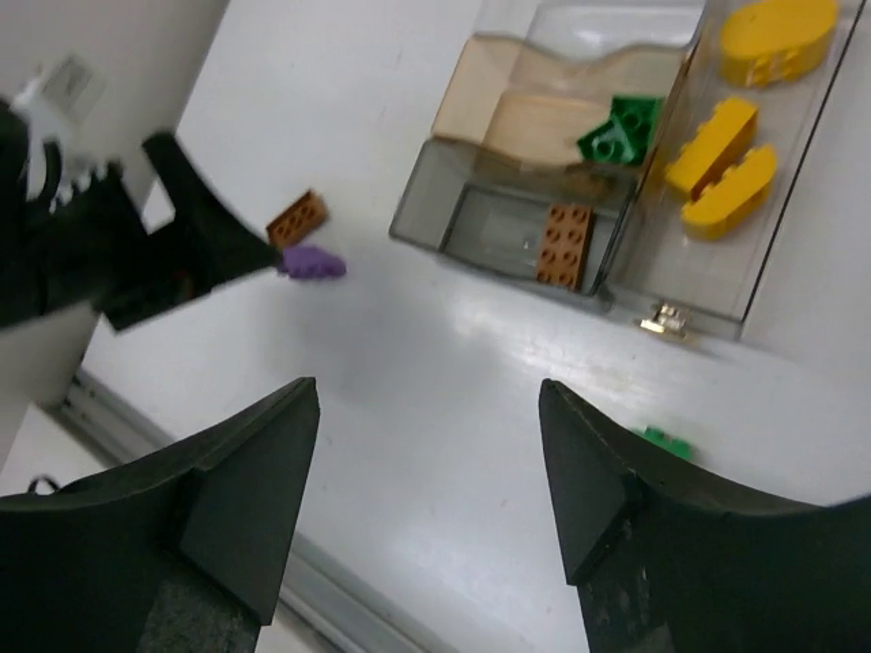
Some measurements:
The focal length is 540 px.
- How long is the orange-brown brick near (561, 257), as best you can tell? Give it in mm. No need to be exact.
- Roughly 58 millimeters at its longest.
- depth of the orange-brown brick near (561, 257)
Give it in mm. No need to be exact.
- Close to 379 millimeters.
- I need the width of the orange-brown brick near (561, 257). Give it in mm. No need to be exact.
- Around 32 millimeters across.
